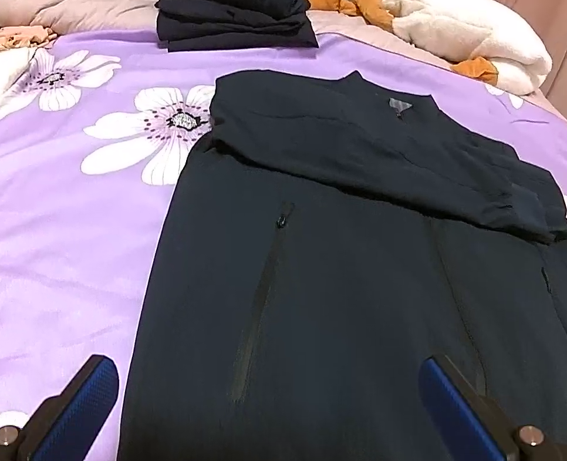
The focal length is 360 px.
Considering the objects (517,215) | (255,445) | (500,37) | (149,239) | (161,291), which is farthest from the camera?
(500,37)

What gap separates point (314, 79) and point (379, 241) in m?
0.354

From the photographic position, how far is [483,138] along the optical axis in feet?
1.815

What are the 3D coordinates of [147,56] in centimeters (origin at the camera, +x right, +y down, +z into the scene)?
(-23.9, -31.5, 56.2)

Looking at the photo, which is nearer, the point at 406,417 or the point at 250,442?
the point at 250,442

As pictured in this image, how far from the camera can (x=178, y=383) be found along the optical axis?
19.3 cm

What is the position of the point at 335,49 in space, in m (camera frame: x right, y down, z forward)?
(0.104, -0.359, 0.649)

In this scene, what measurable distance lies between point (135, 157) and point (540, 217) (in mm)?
486

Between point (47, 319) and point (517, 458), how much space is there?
272 mm

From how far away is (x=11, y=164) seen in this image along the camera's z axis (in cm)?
31.4

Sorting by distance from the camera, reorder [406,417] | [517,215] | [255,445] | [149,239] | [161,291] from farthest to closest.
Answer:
1. [517,215]
2. [149,239]
3. [161,291]
4. [406,417]
5. [255,445]

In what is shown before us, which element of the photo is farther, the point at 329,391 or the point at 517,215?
the point at 517,215

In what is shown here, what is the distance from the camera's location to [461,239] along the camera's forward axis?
1.138 ft

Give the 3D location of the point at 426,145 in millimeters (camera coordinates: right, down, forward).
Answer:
(184, -112, 433)

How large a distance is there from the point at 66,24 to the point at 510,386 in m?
0.945

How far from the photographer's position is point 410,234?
336 millimetres

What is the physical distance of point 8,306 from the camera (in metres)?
0.209

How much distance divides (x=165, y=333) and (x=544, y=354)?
321mm

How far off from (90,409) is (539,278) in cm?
42.3

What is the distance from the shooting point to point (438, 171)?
1.330 feet

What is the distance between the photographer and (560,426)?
201 millimetres

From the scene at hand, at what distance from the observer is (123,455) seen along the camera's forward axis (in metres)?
0.154

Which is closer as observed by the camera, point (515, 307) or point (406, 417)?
point (406, 417)
